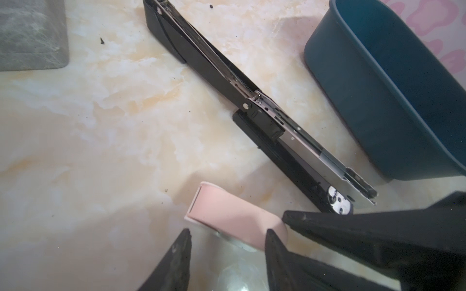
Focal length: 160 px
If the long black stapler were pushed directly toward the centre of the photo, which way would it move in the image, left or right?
left
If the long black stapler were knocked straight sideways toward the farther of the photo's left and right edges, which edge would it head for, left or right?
left
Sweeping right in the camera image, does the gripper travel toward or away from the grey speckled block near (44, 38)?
away from
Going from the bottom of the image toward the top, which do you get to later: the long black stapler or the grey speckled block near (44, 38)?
the grey speckled block
